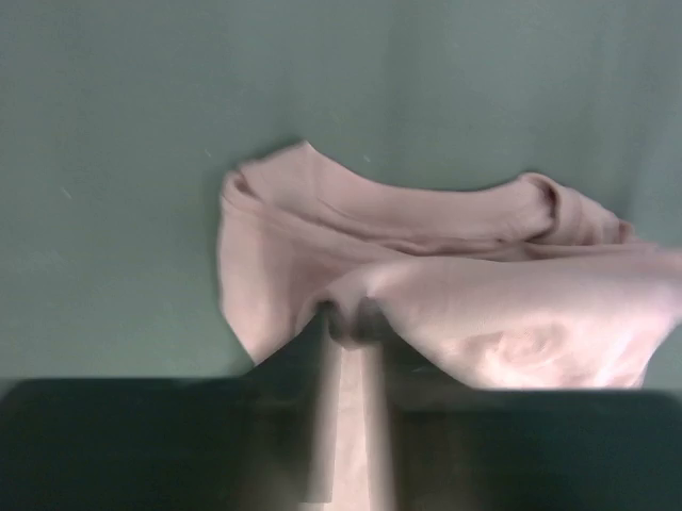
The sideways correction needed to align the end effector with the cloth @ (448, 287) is 4.1 centimeters to the right.
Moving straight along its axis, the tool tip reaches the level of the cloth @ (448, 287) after 2.0 centimeters.
